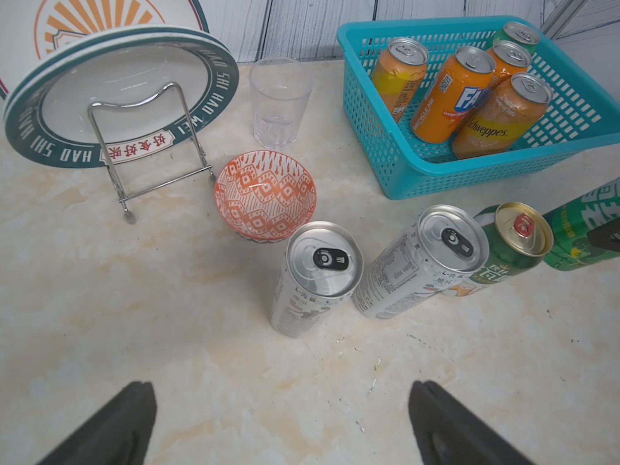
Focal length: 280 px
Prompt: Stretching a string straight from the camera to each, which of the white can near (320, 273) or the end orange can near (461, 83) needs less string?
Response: the white can

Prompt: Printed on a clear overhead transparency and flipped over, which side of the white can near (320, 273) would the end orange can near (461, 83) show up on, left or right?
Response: left

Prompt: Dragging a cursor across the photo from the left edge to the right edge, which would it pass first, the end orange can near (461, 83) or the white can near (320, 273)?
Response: the white can

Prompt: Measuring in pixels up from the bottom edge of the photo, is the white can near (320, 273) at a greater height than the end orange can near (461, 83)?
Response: no

